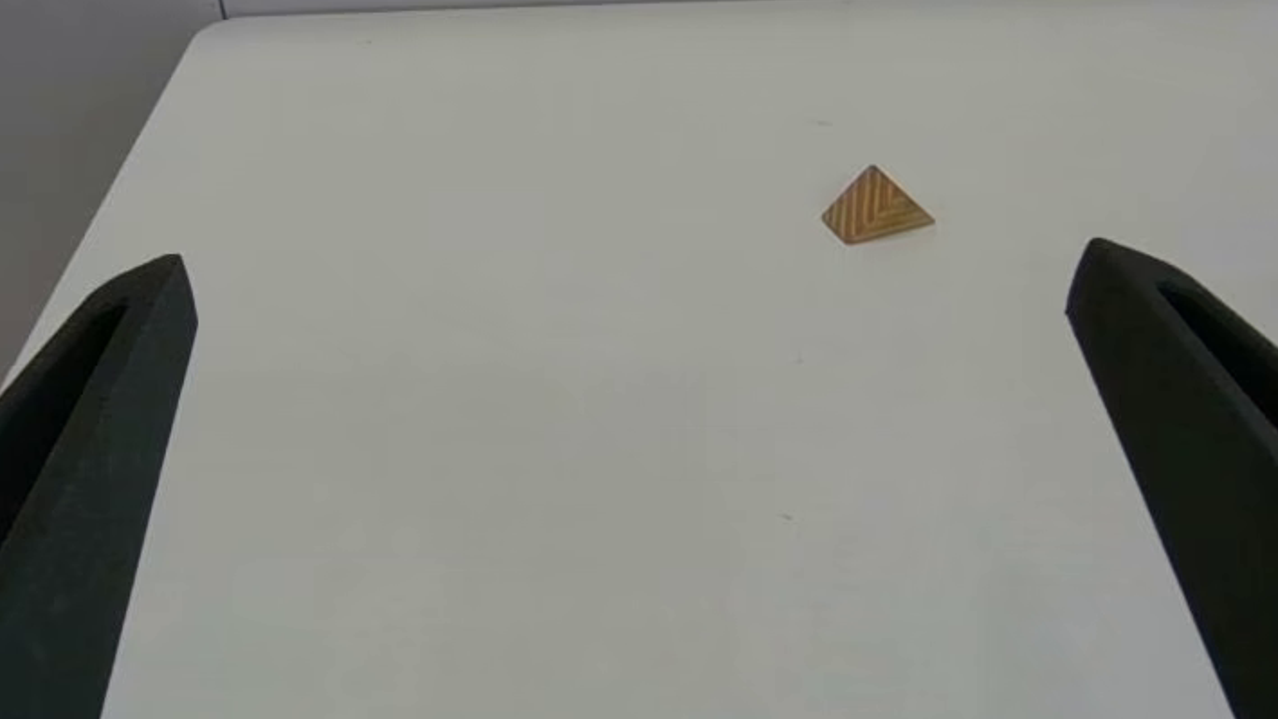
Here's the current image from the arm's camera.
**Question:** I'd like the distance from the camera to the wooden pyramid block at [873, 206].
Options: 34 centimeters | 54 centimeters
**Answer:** 54 centimeters

